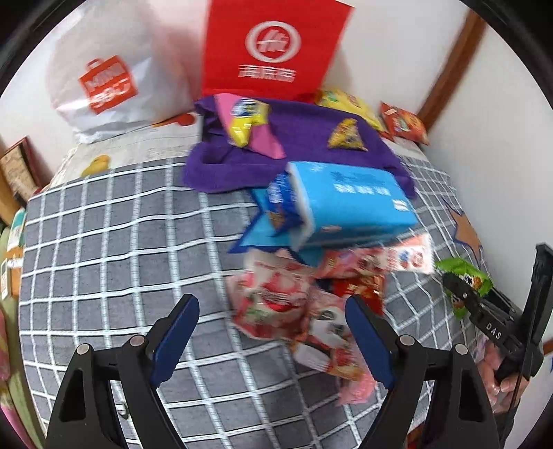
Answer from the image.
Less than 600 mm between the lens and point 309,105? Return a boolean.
True
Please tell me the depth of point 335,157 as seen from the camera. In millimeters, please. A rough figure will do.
324
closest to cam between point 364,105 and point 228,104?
point 228,104
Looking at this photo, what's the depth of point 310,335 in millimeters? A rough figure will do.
142
